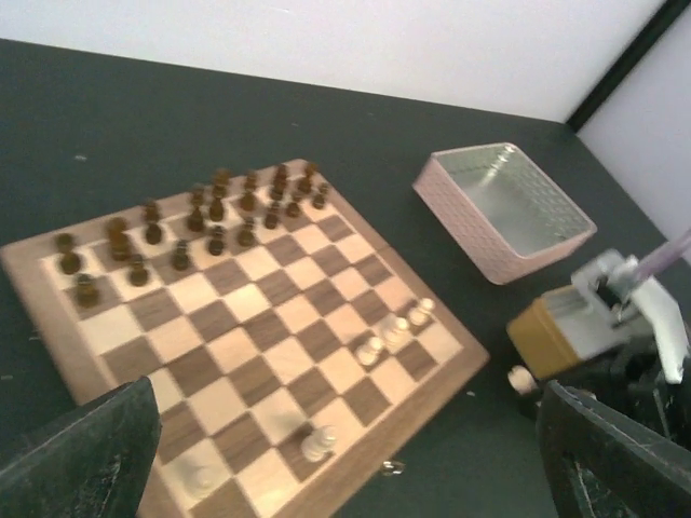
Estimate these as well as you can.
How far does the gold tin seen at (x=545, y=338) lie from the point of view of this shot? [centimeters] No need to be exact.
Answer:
40 cm
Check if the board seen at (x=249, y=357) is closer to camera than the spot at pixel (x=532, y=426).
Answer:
yes
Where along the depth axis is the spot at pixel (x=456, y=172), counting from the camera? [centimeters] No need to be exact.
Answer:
58 cm
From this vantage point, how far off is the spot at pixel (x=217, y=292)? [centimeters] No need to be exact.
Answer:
34 cm
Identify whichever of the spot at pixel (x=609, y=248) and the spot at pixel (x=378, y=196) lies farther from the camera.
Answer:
the spot at pixel (x=609, y=248)
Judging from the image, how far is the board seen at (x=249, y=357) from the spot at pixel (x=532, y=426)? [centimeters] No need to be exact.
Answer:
26 cm
